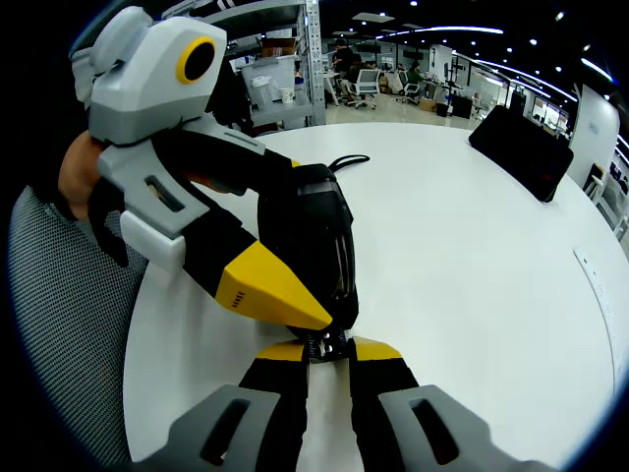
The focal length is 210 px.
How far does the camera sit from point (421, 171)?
25.6cm

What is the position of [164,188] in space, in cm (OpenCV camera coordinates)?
(-6.8, -2.3, 6.8)

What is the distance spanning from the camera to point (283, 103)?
0.86m

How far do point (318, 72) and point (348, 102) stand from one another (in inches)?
121.04

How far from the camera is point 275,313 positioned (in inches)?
3.14

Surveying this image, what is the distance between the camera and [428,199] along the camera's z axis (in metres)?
0.21

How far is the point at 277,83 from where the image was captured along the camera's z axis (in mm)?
825

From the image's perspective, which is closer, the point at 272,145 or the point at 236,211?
the point at 236,211

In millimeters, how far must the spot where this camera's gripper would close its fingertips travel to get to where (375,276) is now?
58

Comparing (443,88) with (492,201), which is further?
(443,88)

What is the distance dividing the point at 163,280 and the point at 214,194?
14.2cm

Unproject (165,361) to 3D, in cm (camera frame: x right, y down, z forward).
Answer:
(-12.4, 9.4, 10.8)

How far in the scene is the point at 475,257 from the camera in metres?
0.15

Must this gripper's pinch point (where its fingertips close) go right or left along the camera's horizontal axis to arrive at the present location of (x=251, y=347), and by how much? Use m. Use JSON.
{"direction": "left", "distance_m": 0.052}

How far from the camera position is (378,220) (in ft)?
0.64

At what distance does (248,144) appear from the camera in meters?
0.13

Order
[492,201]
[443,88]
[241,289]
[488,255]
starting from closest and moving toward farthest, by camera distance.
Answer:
[241,289] → [488,255] → [492,201] → [443,88]

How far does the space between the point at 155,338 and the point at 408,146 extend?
0.43 meters

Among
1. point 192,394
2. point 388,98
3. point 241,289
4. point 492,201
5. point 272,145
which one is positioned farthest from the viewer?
point 388,98

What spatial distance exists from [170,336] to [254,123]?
2.971ft

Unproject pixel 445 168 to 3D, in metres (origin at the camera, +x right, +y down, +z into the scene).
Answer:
(0.187, -0.111, 0.264)

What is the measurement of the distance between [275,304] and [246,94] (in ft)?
3.56

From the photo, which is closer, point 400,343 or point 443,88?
point 400,343

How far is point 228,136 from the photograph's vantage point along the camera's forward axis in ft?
0.41

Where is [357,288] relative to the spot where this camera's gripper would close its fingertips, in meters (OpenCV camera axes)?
(0.021, -0.028, 0.022)

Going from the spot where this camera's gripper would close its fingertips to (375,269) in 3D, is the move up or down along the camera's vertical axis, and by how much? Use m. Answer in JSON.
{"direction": "up", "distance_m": 0.040}

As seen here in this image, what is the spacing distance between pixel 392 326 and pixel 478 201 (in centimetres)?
20.5
